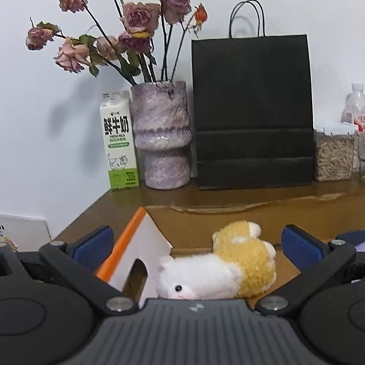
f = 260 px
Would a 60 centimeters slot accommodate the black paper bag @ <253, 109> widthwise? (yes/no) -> Yes.
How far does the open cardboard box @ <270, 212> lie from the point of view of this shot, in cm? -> 31.8
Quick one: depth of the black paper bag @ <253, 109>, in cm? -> 53.2
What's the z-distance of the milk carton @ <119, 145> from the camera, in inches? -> 23.6
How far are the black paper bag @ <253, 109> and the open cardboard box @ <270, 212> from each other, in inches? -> 10.8
